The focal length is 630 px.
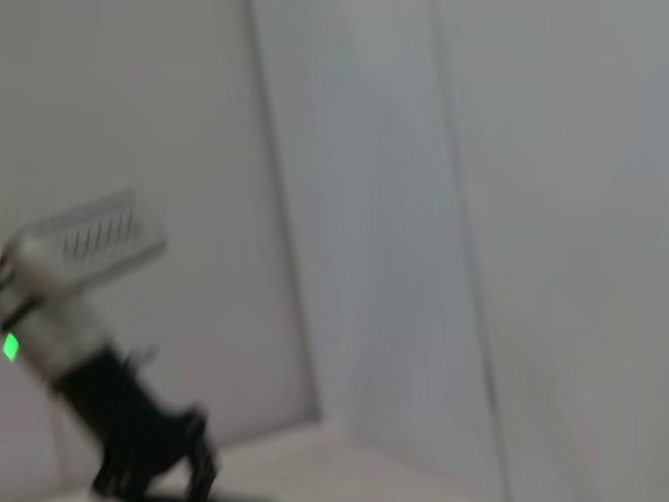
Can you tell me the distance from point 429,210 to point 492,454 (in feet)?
0.874

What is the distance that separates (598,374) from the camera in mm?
545

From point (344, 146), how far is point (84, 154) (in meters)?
0.355

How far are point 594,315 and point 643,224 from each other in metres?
0.090

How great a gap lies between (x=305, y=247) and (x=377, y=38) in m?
0.328

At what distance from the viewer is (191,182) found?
0.941 m

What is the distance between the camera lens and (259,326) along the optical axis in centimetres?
99.4

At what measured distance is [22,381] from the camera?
818 mm

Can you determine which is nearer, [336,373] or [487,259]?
[487,259]

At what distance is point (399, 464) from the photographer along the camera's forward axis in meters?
0.821

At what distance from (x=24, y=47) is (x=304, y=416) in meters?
0.670

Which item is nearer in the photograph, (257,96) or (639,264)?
(639,264)

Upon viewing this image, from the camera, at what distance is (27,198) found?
82.6cm

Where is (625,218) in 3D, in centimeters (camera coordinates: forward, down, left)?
(50.6, -2.7, -22.5)

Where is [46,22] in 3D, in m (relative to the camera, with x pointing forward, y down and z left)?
(0.838, -0.302, 0.387)

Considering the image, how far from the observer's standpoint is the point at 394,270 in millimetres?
765

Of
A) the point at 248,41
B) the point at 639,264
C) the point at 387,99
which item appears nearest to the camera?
the point at 639,264

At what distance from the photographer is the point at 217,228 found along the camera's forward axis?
3.151 ft

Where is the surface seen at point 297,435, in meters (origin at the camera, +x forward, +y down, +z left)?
(0.993, 0.286, 0.069)

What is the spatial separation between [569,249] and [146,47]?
660 mm

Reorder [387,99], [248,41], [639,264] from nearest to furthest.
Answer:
1. [639,264]
2. [387,99]
3. [248,41]

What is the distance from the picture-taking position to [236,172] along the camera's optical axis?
3.214 feet

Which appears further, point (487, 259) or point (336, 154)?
point (336, 154)
